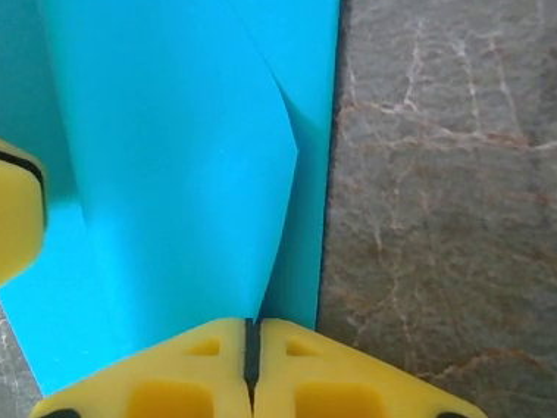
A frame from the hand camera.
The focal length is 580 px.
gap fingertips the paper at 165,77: 5 cm
